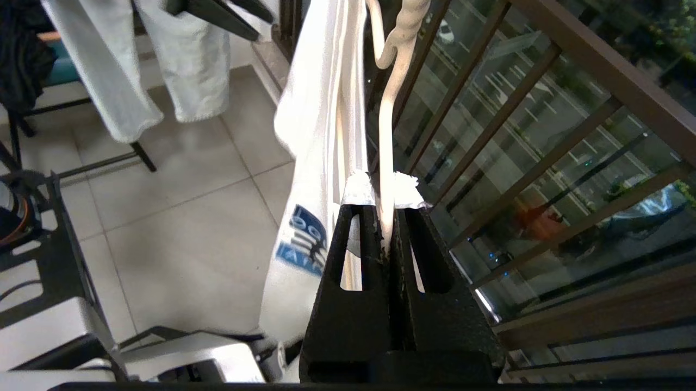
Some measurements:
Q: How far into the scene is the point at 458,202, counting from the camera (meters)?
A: 0.959 meters
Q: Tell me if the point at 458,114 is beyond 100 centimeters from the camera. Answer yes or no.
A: No
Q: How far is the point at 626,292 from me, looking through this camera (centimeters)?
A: 58.5 centimeters
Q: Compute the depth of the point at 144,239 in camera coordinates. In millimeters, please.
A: 1389 millimeters
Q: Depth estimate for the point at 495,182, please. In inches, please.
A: 31.7 inches
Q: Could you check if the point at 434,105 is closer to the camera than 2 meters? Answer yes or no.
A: Yes
